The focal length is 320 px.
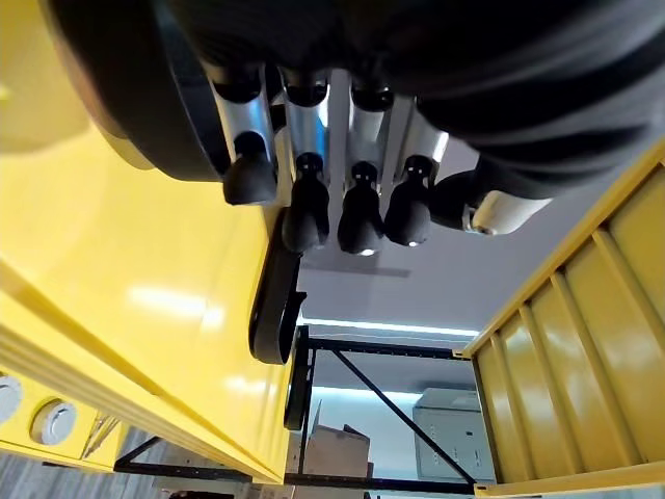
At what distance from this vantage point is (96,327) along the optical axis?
16.5cm

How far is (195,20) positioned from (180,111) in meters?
0.09

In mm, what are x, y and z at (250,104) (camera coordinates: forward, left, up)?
(93, 25, 47)

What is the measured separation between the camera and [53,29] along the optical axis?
12.5 centimetres

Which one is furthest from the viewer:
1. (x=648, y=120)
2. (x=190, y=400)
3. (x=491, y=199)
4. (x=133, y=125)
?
(x=190, y=400)

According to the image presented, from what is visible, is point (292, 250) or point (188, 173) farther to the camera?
point (188, 173)

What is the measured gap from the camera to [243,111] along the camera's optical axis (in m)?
0.09

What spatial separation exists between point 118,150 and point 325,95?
131 millimetres

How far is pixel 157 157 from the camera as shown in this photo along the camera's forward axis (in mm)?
169

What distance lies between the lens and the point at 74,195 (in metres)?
0.15

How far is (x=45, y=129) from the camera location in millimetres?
129

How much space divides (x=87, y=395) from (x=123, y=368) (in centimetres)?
2.3

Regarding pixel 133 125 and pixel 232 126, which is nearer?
pixel 232 126

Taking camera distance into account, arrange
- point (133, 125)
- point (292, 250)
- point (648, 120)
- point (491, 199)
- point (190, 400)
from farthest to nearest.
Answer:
point (190, 400), point (133, 125), point (292, 250), point (491, 199), point (648, 120)

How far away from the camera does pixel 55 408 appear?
73.2 centimetres

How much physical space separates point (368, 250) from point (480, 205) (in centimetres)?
3.5

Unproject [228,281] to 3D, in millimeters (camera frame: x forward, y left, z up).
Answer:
(345, 118, -15)

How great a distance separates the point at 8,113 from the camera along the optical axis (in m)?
0.11

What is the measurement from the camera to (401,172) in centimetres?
10.6

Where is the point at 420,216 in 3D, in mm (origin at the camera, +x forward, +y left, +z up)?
(103, -26, 16)

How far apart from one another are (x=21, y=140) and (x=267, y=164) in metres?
0.10

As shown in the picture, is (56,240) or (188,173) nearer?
(56,240)

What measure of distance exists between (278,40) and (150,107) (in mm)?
111
